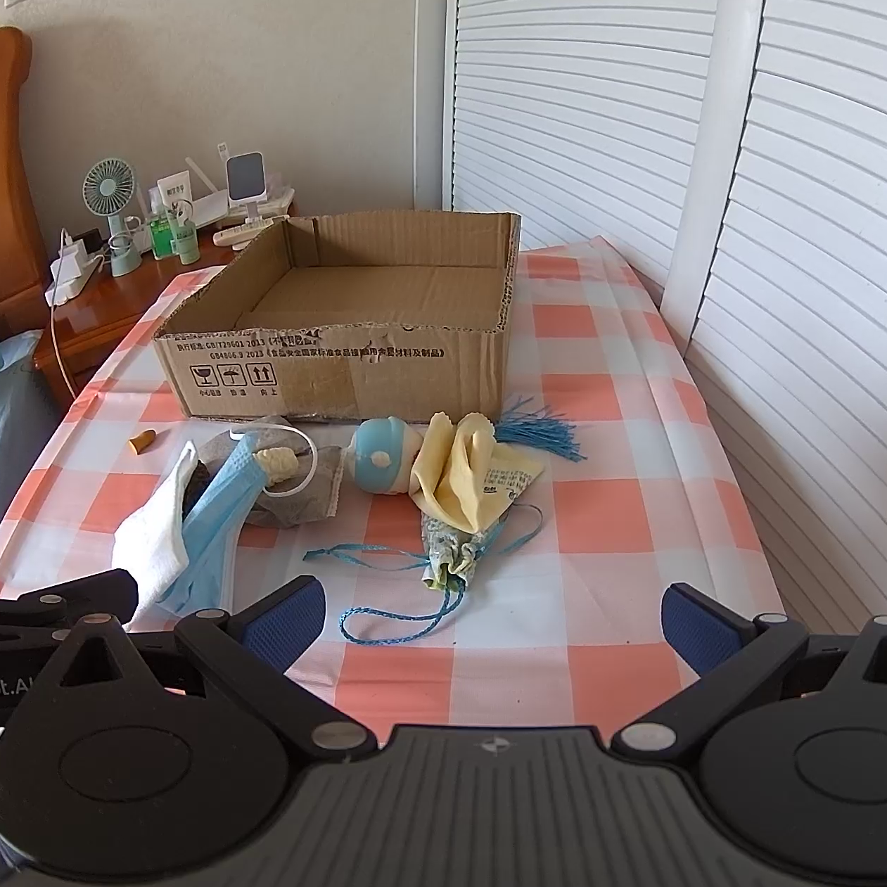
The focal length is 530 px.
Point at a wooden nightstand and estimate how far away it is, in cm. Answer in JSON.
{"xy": [92, 321], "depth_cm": 59.8}
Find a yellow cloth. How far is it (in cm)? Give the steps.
Location: (468, 477)
Endpoints: (423, 438), (506, 508)
Span in the image = √((506 - 423)² + (508 - 438)²) = 109 px
Real span ≈ 6.1 cm
Depth = focal length · real span / span in the image = 530 · 6.1 / 109 = 29.7 cm
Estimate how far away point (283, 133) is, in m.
0.853
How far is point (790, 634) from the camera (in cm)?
7.9
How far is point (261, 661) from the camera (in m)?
0.071
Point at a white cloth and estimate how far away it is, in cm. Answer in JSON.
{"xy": [147, 540], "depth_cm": 22.8}
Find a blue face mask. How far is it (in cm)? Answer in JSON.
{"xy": [214, 525], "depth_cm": 22.3}
